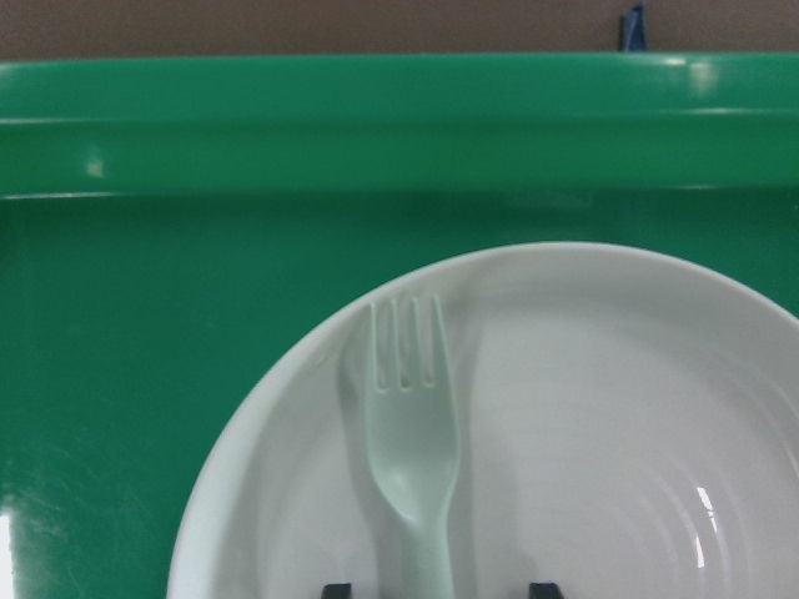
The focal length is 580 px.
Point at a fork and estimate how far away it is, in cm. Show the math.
Position in the image: (408, 406)
Opposite edges: (366, 451), (460, 447)
Size in pixels = √((460 − 366)² + (451 − 447)²) = 94 px
Actual size ≈ 2.4 cm
Distance from the camera = focal length × actual size ÷ size in pixels = 580 × 2.4 ÷ 94 = 14.8 cm
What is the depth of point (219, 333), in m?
0.155
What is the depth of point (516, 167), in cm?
14.4
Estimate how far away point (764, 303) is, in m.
0.136
